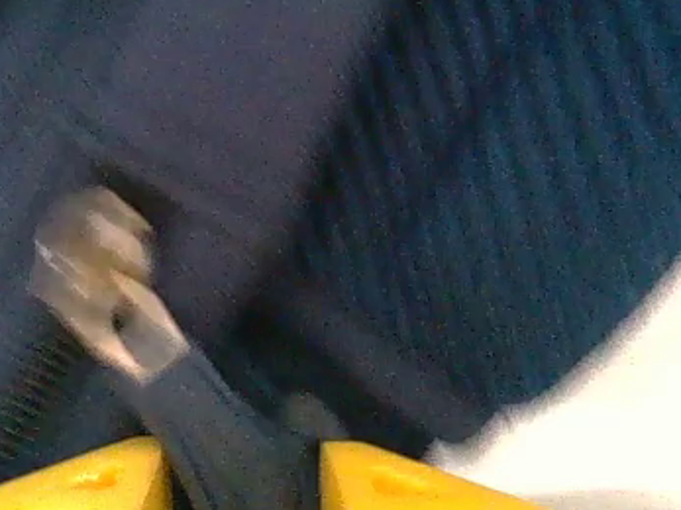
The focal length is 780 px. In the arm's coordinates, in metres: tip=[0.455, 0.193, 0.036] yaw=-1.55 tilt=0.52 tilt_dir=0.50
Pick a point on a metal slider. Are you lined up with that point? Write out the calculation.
Metal slider: pixel (95, 254)
Where the gripper would land: (246, 476)
Error right in the picture ~ -0.016 m
Error up in the picture ~ 0.027 m
Picture right, in the arm's axes = (cos(yaw), sin(yaw)) = (cos(-1.55), sin(-1.55)) = (0.021, -1.000)
Picture up, in the arm's axes = (-sin(yaw), cos(yaw)) = (1.000, 0.021)
Move = error right * picture right + error up * picture up = -0.016 * (0.021, -1.000) + 0.027 * (1.000, 0.021) = (0.027, 0.017) m
Target = tip + move = (0.455, 0.193) + (0.027, 0.017) = (0.482, 0.210) m
Length of the move = sqrt(0.027**2 + 0.017**2) = 0.032 m
Lined up (within 0.02 m)? 0.032 >= 0.02, so no
